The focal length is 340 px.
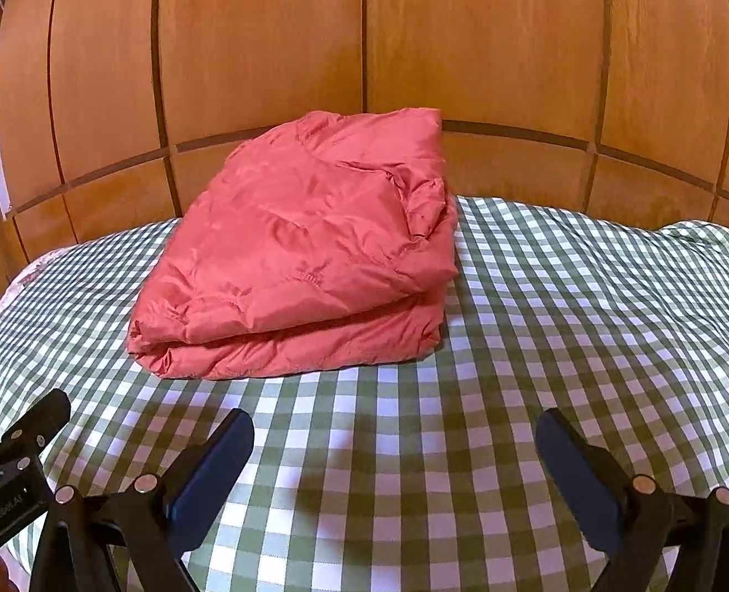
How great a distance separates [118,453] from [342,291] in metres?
0.20

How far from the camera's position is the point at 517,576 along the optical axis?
0.364 feet

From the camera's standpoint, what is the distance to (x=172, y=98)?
0.47 meters

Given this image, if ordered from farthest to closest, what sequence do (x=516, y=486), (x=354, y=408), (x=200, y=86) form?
(x=200, y=86) → (x=354, y=408) → (x=516, y=486)

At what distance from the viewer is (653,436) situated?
0.17 metres

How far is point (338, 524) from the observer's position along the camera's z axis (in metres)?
0.15

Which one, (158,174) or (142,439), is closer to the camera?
(142,439)

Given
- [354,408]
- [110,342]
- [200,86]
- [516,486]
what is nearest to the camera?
[516,486]

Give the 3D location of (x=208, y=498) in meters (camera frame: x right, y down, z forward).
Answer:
(-0.043, 0.053, 0.073)

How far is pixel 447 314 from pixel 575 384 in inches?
5.23

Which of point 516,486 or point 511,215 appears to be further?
point 511,215

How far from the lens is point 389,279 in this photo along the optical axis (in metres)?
0.21

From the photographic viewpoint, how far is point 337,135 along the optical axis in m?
0.29

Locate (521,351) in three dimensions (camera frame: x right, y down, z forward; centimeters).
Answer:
(13.1, 4.6, 26.1)

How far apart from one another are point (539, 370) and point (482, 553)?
0.513ft

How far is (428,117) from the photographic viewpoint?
0.29 metres

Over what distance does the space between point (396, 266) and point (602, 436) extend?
187 mm

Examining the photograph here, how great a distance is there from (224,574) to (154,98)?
687 millimetres

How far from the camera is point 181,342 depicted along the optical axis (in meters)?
0.23

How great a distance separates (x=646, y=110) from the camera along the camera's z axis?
1.355 ft

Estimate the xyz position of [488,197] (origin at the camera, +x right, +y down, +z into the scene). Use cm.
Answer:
(20.7, -17.1, 53.7)

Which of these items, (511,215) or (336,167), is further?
(511,215)
